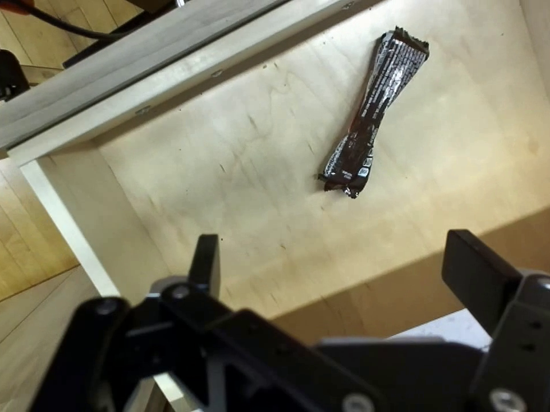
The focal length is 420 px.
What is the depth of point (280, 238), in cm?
36.7
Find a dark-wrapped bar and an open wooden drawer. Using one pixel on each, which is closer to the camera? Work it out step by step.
Dark-wrapped bar: pixel (370, 117), depth ~ 30.5 cm
Open wooden drawer: pixel (239, 189), depth ~ 35.6 cm
Compare the depths: 30.5 < 35.6
Closer: dark-wrapped bar
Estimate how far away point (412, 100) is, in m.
0.329
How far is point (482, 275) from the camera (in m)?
0.132
